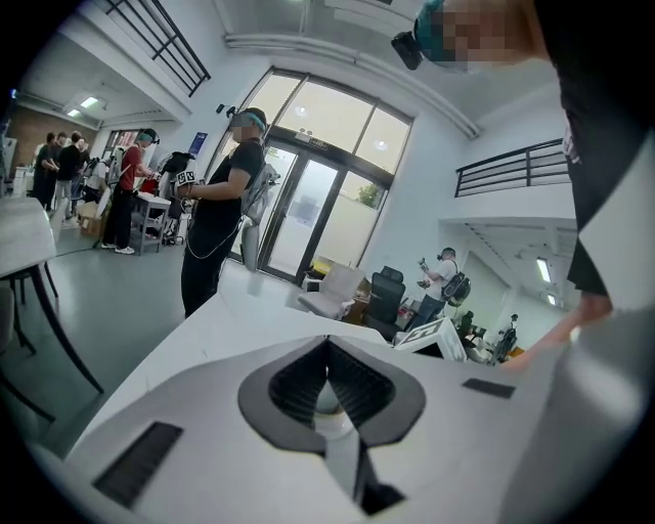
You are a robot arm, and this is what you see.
pixel column 447, row 197 vs pixel column 197, row 353 depth delta = 2.38 metres
pixel column 223, row 267 depth from viewpoint = 2.34 metres
farther object (pixel column 377, row 231 | pixel column 193, row 229) = pixel column 377, row 231
lens-to-pixel column 315, row 143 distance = 2.49 metres
measured depth of pixel column 413, row 214 = 2.65 metres
measured distance pixel column 447, row 197 to pixel column 413, row 214 = 1.00 metres
